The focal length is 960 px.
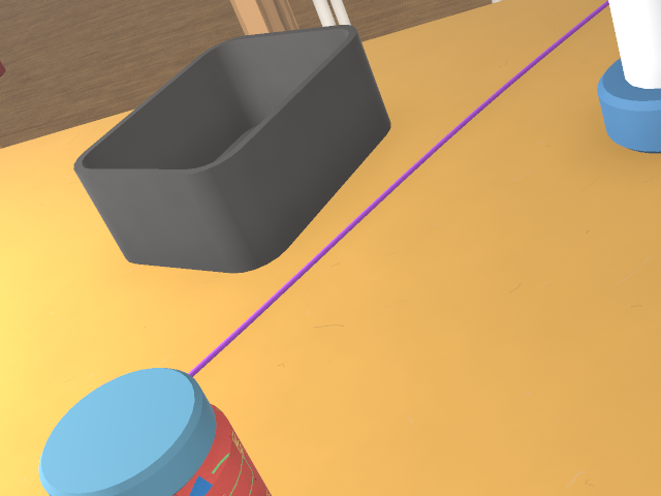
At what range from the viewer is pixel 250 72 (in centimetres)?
75.8

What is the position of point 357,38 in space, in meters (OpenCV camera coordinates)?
(0.019, -0.145, 0.662)

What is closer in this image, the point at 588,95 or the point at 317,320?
the point at 317,320

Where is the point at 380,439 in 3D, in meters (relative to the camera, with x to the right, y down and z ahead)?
(0.023, 0.089, 0.443)

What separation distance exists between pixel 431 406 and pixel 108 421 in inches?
7.02

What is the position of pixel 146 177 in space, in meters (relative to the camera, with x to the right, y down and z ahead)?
(-0.114, -0.044, 0.595)

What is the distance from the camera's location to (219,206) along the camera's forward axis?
1.905 ft

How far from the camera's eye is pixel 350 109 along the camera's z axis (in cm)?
65.7

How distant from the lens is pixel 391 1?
2.725 m

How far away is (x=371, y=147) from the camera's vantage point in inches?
26.73

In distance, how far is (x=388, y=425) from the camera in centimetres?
44.9

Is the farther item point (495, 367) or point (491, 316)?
point (491, 316)

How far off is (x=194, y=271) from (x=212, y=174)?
0.088 m

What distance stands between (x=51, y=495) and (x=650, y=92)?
0.395 meters

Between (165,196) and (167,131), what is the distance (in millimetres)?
132

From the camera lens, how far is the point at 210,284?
0.611m

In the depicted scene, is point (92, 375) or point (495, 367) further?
point (92, 375)

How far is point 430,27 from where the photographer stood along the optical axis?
83.0 centimetres

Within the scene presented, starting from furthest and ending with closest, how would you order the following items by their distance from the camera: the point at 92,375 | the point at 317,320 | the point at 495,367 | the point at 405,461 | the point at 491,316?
the point at 92,375
the point at 317,320
the point at 491,316
the point at 495,367
the point at 405,461

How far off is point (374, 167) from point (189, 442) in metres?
0.384

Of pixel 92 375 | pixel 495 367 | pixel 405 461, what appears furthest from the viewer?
pixel 92 375

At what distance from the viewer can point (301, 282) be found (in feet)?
1.887

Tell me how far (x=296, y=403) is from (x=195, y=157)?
30.6cm
